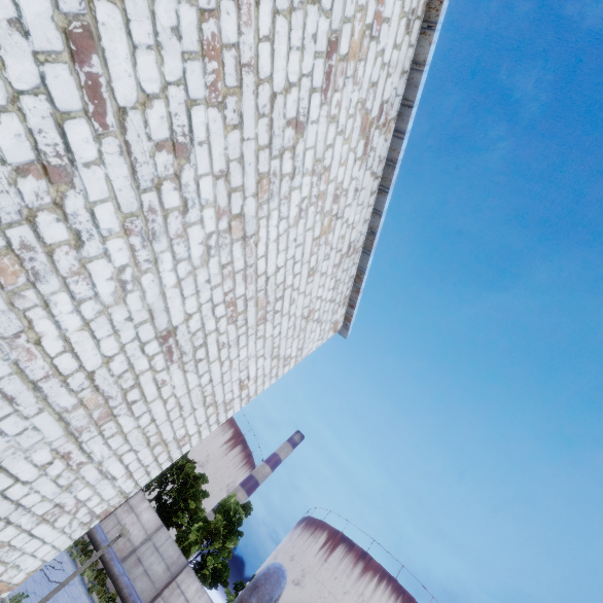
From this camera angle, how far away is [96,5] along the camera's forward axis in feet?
8.97

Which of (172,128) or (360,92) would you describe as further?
(360,92)

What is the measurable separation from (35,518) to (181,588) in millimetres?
18886

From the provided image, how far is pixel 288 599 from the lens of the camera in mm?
69581

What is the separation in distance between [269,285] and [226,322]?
112cm

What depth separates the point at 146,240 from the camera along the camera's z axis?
13.8ft

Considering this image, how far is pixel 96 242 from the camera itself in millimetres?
3759

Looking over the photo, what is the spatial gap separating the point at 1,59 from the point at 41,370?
10.6 ft

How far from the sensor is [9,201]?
9.90ft

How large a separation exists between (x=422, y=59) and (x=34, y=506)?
395 inches

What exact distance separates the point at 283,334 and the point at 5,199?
6.05m

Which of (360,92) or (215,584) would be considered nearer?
(360,92)

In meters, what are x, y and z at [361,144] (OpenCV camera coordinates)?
(1.18, -3.08, 6.42)

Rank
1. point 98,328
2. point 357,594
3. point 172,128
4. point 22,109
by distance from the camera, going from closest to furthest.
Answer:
point 22,109
point 172,128
point 98,328
point 357,594

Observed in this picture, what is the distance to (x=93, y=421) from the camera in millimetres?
5198

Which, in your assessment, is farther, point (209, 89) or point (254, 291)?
point (254, 291)

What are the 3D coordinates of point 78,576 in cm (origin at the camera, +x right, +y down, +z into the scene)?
(-1056, 1306, 1595)

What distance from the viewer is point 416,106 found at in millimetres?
6675

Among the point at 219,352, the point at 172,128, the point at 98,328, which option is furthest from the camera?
the point at 219,352

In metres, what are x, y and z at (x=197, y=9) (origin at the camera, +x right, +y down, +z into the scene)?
(-1.02, -2.85, 3.25)

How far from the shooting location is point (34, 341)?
386 centimetres

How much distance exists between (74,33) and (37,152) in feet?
3.36

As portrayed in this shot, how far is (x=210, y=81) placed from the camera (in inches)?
146
